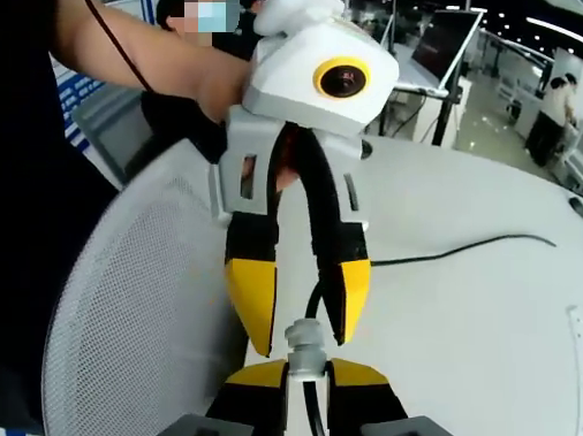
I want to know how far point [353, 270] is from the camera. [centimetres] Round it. 13
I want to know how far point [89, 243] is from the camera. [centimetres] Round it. 18
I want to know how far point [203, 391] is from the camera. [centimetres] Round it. 22
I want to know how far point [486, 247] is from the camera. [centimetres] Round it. 32
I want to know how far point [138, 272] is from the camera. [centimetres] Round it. 22
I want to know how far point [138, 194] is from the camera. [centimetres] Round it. 24
